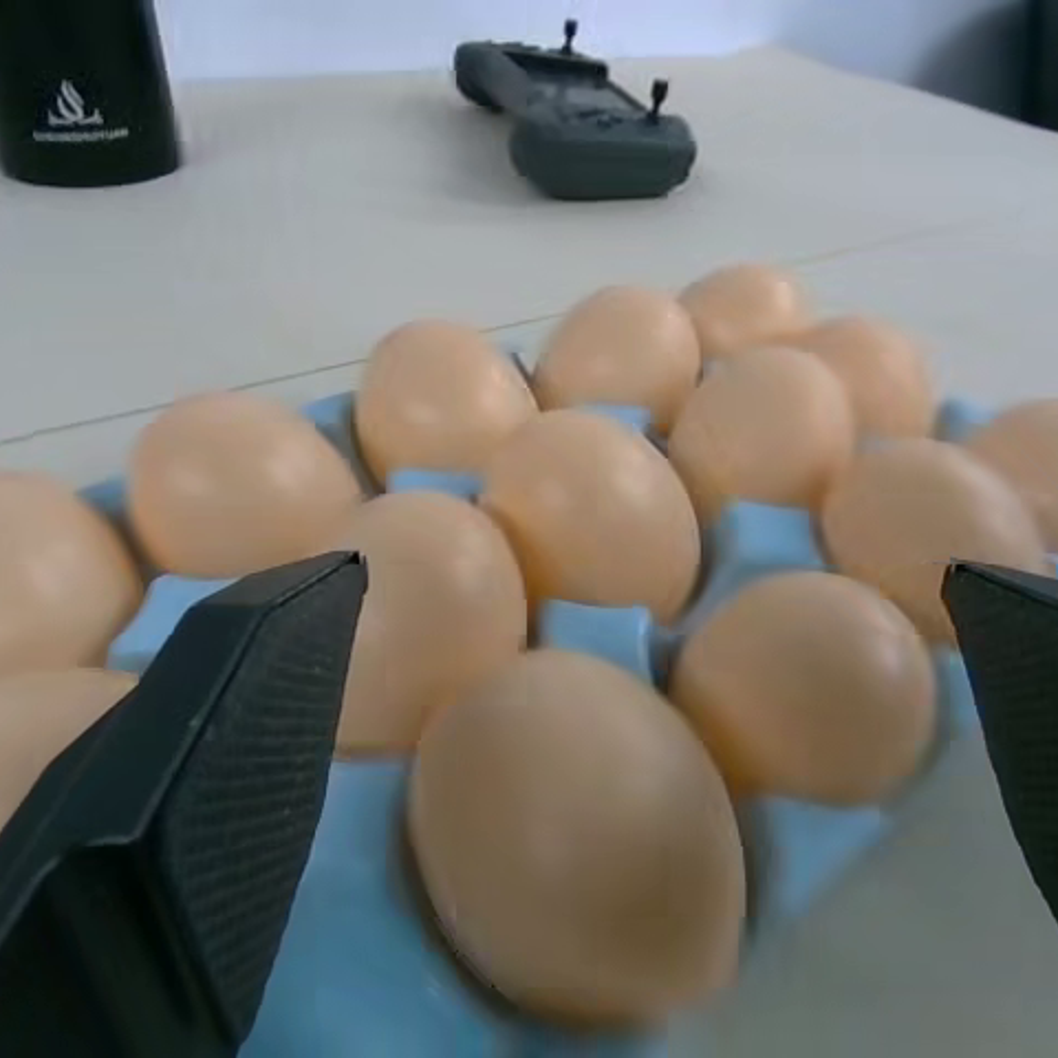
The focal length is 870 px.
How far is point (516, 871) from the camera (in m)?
0.10
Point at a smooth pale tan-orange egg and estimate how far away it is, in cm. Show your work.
Pixel: (569, 814)
Opposite edges: (494, 678), (663, 1015)
Apparent size = √((663 − 494)² + (1015 − 678)²) = 377 px
True size ≈ 4.6 cm
Distance from the camera = focal length × true size / apparent size = 870 × 4.6 / 377 = 10.6 cm
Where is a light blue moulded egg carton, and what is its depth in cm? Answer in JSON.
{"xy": [384, 986], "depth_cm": 10.4}
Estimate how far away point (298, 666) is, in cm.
8.1
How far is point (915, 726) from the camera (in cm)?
13.3
